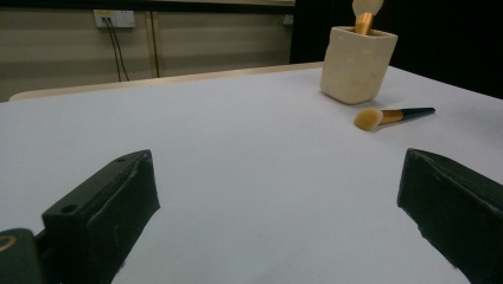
### Based on this photo, what's the distance between the brush seen at (373,117) and the cream ceramic cup seen at (358,55)? Measure in cm. Number only.
10.1

### Does the cream ceramic cup have a width larger than 3.9 centimeters? True or false?
True

### How far does the cream ceramic cup lie from the point of view of this shot? Measure in cm. Number only.
37.9

